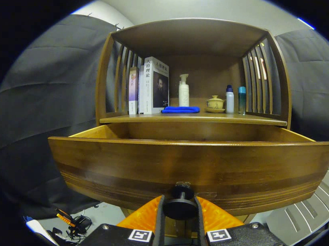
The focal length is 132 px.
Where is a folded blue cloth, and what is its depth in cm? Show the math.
Pixel: (180, 109)
Opposite edges: (163, 109), (200, 109)
Apparent span = 200 - 163 = 37 px
Actual span ~ 14.3 cm
Distance = focal length * actual span / apparent span = 132 * 14.3 / 37 = 51.0 cm
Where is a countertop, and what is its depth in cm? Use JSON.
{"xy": [195, 118], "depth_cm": 29.3}
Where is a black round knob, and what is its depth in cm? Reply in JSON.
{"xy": [180, 205], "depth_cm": 11.1}
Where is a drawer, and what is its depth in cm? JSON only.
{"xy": [192, 165], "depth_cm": 13.4}
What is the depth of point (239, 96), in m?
0.50
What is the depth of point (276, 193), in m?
0.14
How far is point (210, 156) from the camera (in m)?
0.13
